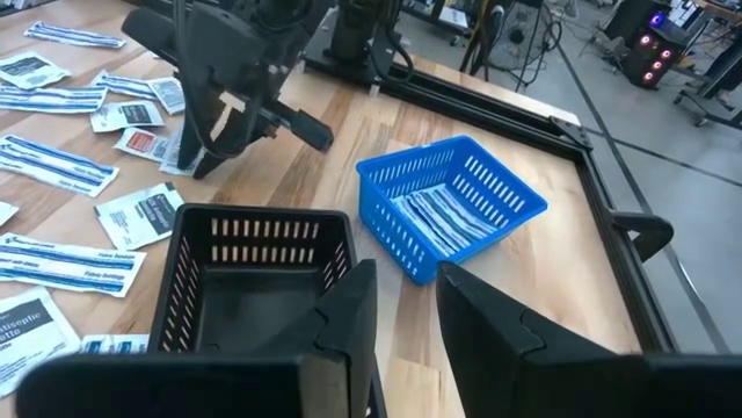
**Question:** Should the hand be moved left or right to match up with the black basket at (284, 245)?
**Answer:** left

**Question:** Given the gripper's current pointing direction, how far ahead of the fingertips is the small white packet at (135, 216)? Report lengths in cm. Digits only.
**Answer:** 17

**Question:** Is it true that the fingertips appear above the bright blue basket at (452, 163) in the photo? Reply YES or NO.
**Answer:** NO.

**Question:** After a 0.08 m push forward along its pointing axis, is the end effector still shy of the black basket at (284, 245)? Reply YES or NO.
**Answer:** YES.

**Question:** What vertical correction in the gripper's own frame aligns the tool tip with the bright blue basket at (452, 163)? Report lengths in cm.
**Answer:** down 4

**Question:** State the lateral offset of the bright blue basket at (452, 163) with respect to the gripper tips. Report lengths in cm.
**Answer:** right 8

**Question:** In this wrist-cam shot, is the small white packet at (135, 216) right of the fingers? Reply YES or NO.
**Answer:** NO.

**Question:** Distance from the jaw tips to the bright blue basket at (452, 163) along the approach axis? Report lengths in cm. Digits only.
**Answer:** 31

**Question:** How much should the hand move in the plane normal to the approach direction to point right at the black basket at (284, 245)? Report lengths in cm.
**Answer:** left 8; down 7

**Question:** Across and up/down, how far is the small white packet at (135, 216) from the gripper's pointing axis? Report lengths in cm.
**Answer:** left 19; down 5

